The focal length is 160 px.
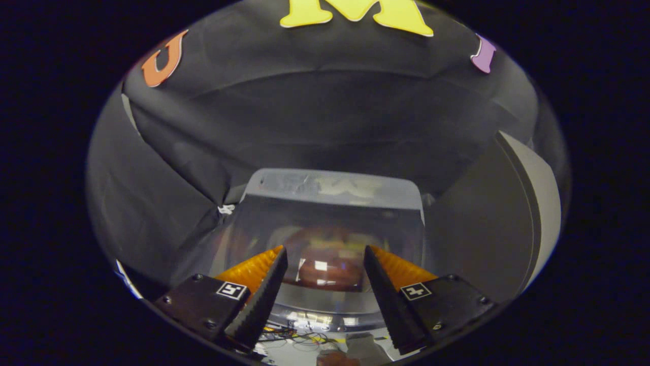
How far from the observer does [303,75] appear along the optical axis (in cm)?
21.6

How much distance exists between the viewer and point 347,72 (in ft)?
0.679

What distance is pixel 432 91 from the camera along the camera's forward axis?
8.38 inches

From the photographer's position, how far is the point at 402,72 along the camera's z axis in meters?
0.189

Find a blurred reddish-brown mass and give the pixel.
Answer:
(325, 272)

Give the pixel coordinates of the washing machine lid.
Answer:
[330,219]

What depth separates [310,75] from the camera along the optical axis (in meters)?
0.215
